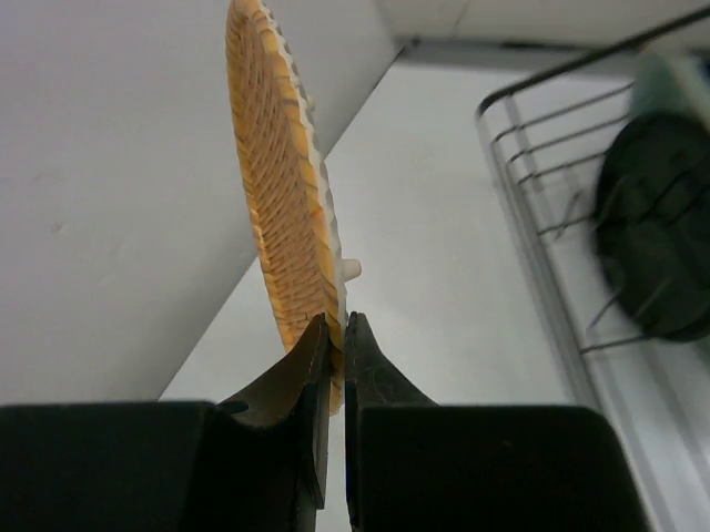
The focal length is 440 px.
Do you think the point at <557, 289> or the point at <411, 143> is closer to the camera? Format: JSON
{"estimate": "point at <557, 289>"}

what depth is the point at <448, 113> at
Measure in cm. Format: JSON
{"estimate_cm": 50.2}

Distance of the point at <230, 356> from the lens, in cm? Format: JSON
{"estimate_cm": 48.1}

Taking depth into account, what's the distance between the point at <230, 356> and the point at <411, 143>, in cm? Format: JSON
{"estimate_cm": 31.5}

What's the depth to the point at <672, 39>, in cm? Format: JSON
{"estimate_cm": 41.3}

